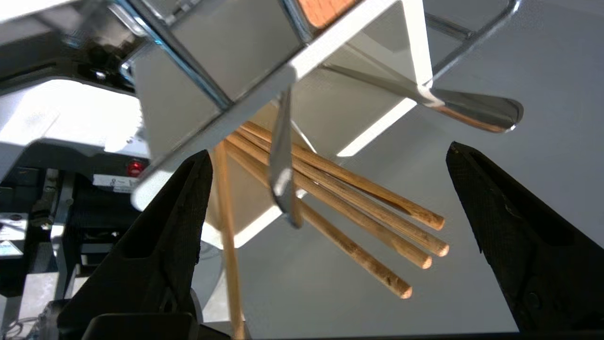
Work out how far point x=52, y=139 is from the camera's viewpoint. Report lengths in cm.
40.9

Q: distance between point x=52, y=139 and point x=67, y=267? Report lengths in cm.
27.2

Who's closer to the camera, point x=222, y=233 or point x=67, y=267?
point x=222, y=233

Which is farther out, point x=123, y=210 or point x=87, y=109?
point x=123, y=210

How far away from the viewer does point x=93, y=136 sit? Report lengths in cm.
43.0

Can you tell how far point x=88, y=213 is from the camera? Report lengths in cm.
55.4

